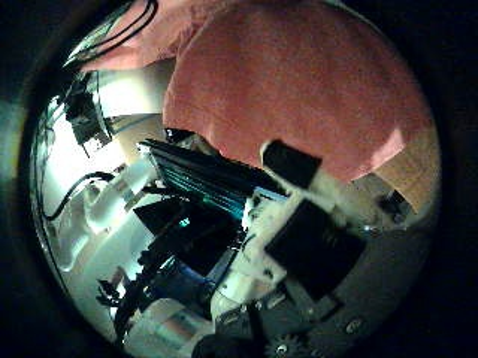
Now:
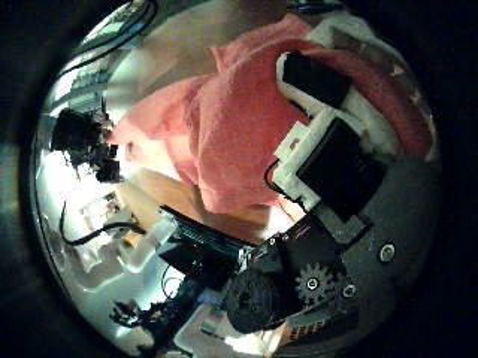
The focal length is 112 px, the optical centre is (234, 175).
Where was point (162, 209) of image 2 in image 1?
[139, 145]
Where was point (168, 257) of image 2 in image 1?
[145, 215]
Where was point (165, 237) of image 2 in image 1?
[139, 182]
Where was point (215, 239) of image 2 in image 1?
[204, 179]
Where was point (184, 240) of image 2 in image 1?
[170, 191]
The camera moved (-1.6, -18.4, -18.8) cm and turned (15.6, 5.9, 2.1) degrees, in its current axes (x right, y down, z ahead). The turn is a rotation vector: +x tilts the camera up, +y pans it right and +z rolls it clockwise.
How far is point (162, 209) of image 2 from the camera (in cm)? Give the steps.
In image 1: (139, 145)
Lens distortion: too large to triangulate
Depth by eye ≈ 49.8 cm
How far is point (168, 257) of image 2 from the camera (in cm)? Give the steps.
In image 1: (145, 215)
Lens distortion: too large to triangulate
Depth by eye ≈ 44.3 cm
